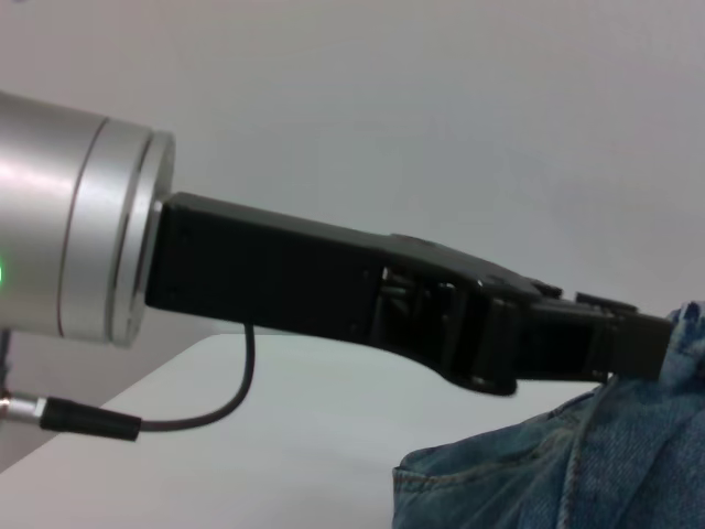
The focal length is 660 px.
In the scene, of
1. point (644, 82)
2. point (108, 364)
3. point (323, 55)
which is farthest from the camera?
point (108, 364)

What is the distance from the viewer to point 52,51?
2.108ft

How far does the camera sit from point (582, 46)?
0.375m

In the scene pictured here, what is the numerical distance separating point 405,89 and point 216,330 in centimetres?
40.3

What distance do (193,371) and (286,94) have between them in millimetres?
302

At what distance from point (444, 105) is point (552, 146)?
7.6 centimetres

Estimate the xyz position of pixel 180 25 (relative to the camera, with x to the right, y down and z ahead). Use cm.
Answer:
(-14.8, -19.8, 55.2)

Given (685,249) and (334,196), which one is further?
(334,196)

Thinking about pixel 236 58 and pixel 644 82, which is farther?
pixel 236 58

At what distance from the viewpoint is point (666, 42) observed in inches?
13.83

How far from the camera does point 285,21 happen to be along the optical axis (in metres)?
0.486

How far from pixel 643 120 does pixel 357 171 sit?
211mm

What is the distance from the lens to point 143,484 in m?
0.487

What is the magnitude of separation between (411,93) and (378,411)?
221mm

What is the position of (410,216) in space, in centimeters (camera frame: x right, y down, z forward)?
(3.8, -3.8, 50.1)

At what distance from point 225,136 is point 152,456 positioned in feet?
0.896

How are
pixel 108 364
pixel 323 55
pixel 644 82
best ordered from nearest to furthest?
pixel 644 82
pixel 323 55
pixel 108 364

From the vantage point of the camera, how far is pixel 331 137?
51.2 cm

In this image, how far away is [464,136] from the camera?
44.2 cm

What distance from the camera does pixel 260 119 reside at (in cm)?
55.0

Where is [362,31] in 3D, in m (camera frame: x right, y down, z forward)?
(0.002, -0.158, 0.451)

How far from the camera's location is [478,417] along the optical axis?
1.385 ft
